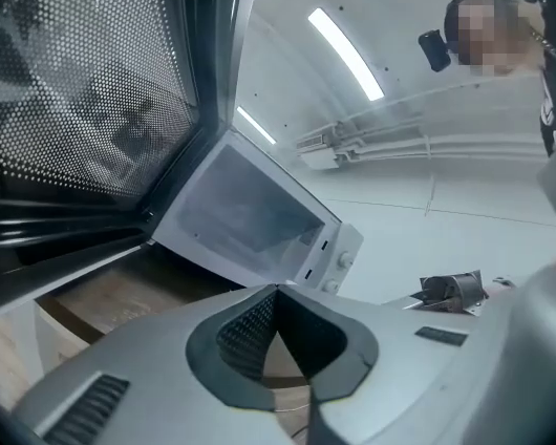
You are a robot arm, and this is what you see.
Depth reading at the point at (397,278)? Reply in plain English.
From the lens, the point at (397,278) is about 5.0 ft away.

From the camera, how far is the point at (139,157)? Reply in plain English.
The scene depth at the point at (139,157) is 0.4 ft.

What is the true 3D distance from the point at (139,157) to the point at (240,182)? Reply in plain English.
A straight line from the point at (139,157) to the point at (240,182) would be 0.6 ft long.

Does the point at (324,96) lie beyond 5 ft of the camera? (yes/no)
Yes

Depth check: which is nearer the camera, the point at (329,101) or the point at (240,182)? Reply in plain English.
Comparing the point at (329,101) with the point at (240,182), the nearer to the camera is the point at (240,182).

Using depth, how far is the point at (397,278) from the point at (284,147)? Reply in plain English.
The distance of the point at (397,278) from the point at (284,147) is about 12.6 ft.

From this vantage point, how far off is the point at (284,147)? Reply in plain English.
The point at (284,147) has a depth from the camera of 13.1 ft.

